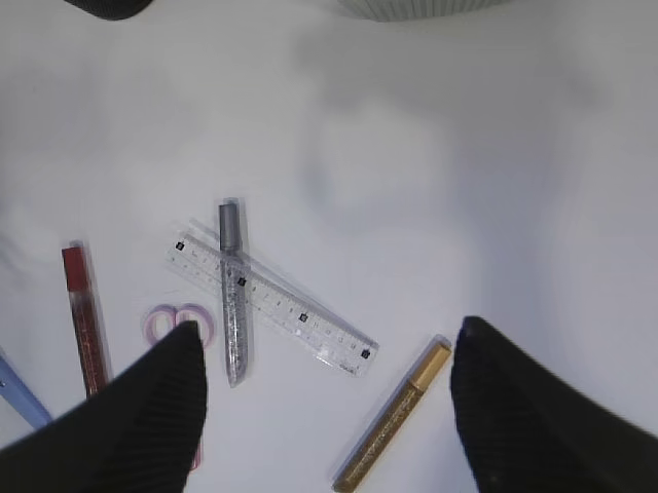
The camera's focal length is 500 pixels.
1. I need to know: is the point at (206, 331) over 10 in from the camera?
yep
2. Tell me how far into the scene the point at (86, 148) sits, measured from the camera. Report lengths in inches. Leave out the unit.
15.1
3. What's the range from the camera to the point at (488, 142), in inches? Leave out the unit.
12.8
